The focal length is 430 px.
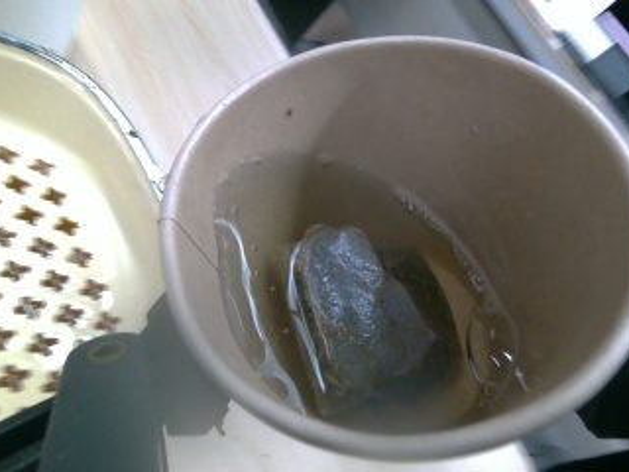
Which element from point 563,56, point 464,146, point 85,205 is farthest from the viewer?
point 563,56

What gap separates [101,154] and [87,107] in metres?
0.017

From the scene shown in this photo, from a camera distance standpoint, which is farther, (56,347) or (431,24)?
(431,24)

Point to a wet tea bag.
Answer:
(356, 315)

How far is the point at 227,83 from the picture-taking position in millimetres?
407

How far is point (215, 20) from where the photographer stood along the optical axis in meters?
0.447

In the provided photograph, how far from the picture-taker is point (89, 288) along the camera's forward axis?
14.9 cm

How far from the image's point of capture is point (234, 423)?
0.256 metres

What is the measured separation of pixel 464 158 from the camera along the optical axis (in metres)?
0.106

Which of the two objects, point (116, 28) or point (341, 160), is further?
point (116, 28)

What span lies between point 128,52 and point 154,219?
266mm

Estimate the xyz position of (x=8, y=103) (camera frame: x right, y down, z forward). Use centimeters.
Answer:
(-10.6, -4.6, 15.6)

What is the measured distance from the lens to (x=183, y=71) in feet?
1.253

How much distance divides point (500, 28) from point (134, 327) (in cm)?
179.8

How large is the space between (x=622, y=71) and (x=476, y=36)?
0.727 metres

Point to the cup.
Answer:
[401, 244]

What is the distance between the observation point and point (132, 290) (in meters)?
0.156

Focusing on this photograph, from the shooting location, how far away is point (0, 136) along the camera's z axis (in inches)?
6.19

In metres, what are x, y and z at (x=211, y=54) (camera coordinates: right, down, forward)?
(-0.098, -0.174, 0.415)
